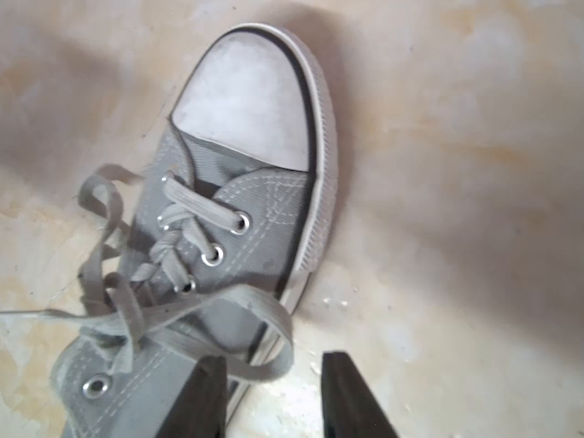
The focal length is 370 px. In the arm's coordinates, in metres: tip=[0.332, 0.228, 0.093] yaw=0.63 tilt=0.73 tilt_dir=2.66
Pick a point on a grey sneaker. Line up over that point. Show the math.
Grey sneaker: pixel (230, 226)
Where the gripper would land: (335, 323)
Offset right in the picture: about -0.034 m
Offset up in the picture: about 0.041 m
Picture right, in the arm's axes = (cos(yaw), sin(yaw)) = (cos(0.63), sin(0.63)) = (0.808, 0.589)
Picture up, in the arm's axes = (-sin(yaw), cos(yaw)) = (-0.589, 0.808)
Move = offset right * picture right + offset up * picture up = -0.034 * (0.808, 0.589) + 0.041 * (-0.589, 0.808) = (-0.052, 0.013) m
New position = tip + move = (0.332, 0.228) + (-0.052, 0.013) = (0.280, 0.241) m
Length of the move = sqrt((-0.052)^2 + 0.013^2) = 0.054 m
Lined up before the move (within 0.02 m)? 0.054 >= 0.02, so no
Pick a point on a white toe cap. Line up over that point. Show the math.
White toe cap: pixel (241, 103)
Where the gripper would land: (335, 323)
Offset right in the picture: about -0.028 m
Offset up in the picture: about 0.089 m
Picture right, in the arm's axes = (cos(yaw), sin(yaw)) = (cos(0.63), sin(0.63)) = (0.808, 0.589)
Picture up, in the arm's axes = (-sin(yaw), cos(yaw)) = (-0.589, 0.808)
Move = offset right * picture right + offset up * picture up = -0.028 * (0.808, 0.589) + 0.089 * (-0.589, 0.808) = (-0.075, 0.055) m
New position = tip + move = (0.332, 0.228) + (-0.075, 0.055) = (0.257, 0.283) m
Length of the move = sqrt((-0.075)^2 + 0.055^2) = 0.093 m
Lined up before the move (within 0.02 m)? 0.093 >= 0.02, so no
